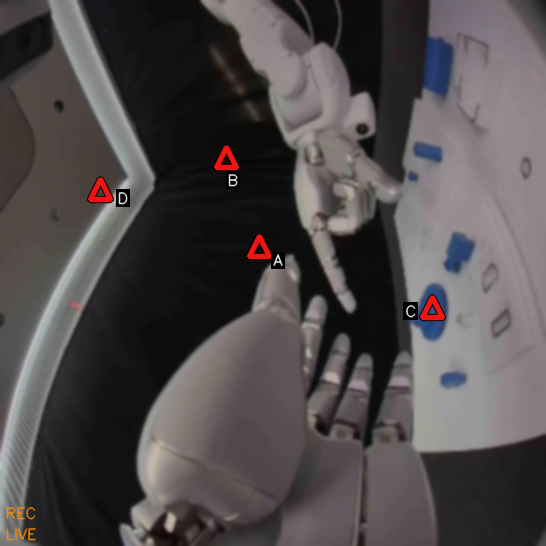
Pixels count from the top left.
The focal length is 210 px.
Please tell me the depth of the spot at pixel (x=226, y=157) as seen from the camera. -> approx. 131.8 centimeters
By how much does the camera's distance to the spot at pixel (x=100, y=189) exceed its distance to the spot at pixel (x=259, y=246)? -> approx. 20.0 centimeters
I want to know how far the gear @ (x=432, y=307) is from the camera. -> approx. 20.6 centimeters
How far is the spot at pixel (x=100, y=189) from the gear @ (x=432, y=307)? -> approx. 175.9 centimeters
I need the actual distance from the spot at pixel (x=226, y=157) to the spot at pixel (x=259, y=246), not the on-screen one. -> approx. 71.4 centimeters
